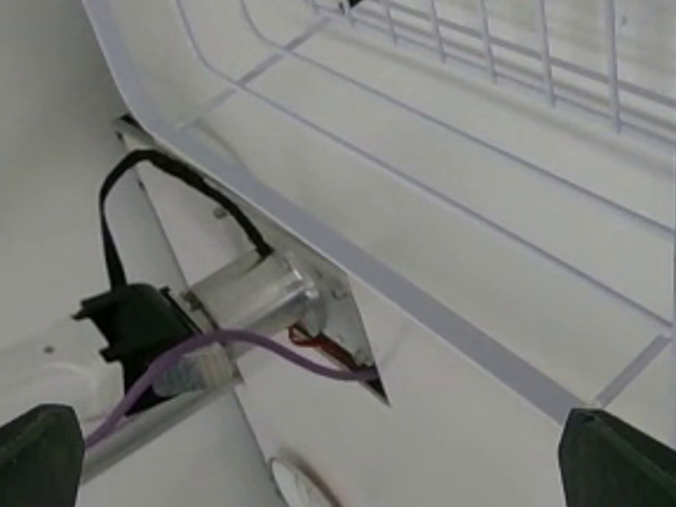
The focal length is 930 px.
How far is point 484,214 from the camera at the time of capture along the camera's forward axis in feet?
1.466

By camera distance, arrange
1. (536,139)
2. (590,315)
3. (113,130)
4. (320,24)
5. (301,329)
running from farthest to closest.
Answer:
1. (113,130)
2. (301,329)
3. (320,24)
4. (590,315)
5. (536,139)

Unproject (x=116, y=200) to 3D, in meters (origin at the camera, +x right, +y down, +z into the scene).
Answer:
(-0.242, -0.057, 1.009)

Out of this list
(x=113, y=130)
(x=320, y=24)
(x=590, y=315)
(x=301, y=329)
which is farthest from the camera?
(x=113, y=130)

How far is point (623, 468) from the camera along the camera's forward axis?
0.118 meters

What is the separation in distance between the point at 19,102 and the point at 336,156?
48.6 centimetres

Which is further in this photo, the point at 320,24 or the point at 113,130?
the point at 113,130

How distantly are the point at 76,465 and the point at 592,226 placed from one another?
28.2 centimetres

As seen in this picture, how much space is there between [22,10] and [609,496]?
868mm

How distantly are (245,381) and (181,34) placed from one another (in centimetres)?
51.7

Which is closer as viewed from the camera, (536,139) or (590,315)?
(536,139)

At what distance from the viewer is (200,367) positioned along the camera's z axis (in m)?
0.650

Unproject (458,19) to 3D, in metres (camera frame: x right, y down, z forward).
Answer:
(0.050, -0.097, 0.391)

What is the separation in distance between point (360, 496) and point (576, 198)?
0.602m

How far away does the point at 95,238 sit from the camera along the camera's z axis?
1016 mm

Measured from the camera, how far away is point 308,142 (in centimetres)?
57.6

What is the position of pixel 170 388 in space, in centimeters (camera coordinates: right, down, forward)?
(-11.6, 9.4, 63.6)

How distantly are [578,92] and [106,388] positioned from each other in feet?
1.271

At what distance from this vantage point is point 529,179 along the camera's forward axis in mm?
404

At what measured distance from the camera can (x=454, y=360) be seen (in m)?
0.562

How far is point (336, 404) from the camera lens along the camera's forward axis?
0.819m

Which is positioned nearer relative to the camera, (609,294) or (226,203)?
(609,294)

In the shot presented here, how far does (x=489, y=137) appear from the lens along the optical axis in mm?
413
